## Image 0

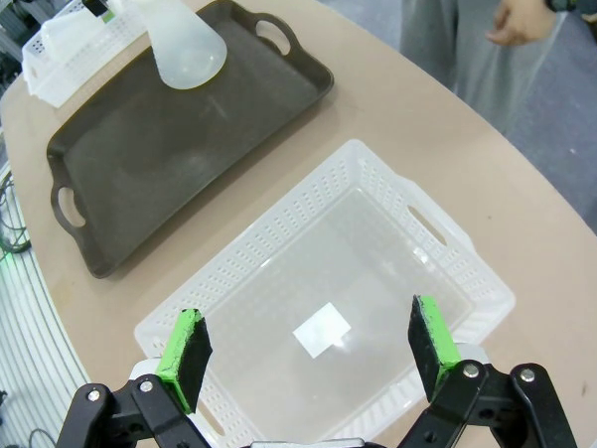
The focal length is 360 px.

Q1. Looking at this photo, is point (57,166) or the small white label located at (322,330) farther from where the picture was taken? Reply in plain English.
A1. Of the two, point (57,166) and the small white label located at (322,330), the farther is point (57,166).

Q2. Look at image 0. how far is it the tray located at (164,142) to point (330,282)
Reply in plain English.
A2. A straight line from the tray located at (164,142) to point (330,282) would be 292 mm long.

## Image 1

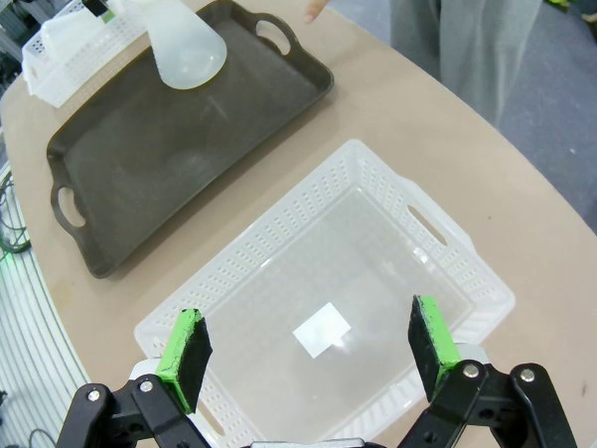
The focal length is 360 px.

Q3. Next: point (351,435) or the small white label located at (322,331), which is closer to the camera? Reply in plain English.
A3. From the camera's viewpoint, the closer of point (351,435) and the small white label located at (322,331) is point (351,435).

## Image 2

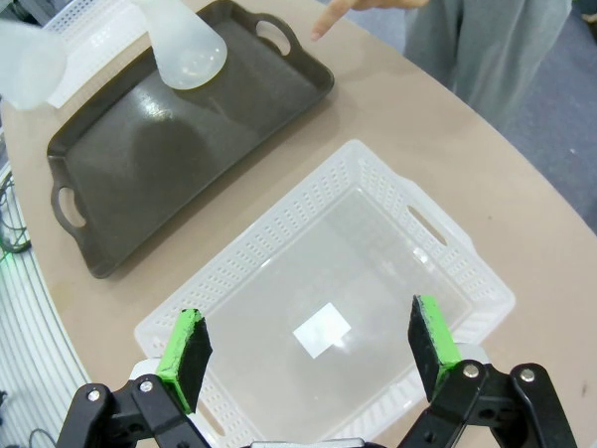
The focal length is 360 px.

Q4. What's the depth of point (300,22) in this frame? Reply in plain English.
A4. The depth of point (300,22) is 492 mm.

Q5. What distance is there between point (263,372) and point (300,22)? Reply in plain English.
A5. Point (263,372) and point (300,22) are 486 mm apart.

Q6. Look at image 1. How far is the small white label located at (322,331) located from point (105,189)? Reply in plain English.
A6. Straight-line distance, the small white label located at (322,331) to point (105,189): 353 mm.

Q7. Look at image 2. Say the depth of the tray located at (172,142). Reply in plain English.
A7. Seen from the camera, the tray located at (172,142) lies at a depth of 460 mm.

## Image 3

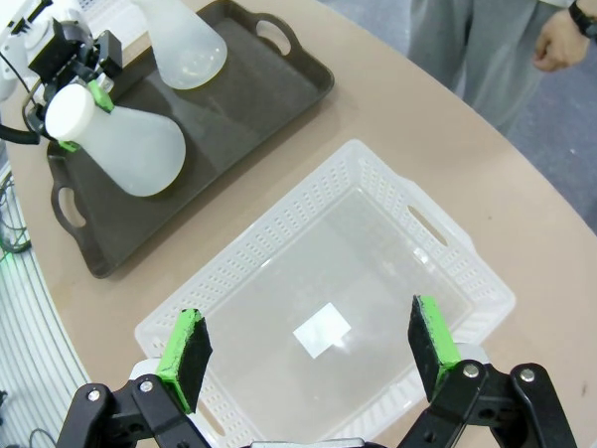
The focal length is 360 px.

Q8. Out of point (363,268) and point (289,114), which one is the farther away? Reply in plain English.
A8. In this photo, of point (363,268) and point (289,114), the more distant one is point (289,114).

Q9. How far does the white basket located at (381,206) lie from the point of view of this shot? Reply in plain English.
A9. The range from the camera to the white basket located at (381,206) is 379 mm.

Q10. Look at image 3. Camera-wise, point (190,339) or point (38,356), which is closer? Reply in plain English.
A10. Between point (38,356) and point (190,339), the nearer to the camera turns out to be point (190,339).

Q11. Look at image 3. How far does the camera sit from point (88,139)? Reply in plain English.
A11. Point (88,139) has a depth from the camera of 295 mm.

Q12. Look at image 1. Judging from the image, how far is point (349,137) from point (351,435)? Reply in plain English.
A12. The vector from point (349,137) to point (351,435) has a length of 326 mm.

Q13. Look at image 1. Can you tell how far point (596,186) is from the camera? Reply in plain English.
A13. Point (596,186) has a depth from the camera of 1185 mm.

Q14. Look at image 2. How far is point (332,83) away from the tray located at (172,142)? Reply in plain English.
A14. In the real scene, point (332,83) and the tray located at (172,142) are separated by 225 mm, point to point.

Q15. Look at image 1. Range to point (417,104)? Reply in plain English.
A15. Point (417,104) is at a depth of 418 mm.

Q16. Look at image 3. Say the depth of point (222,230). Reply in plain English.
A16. Point (222,230) has a depth from the camera of 414 mm.

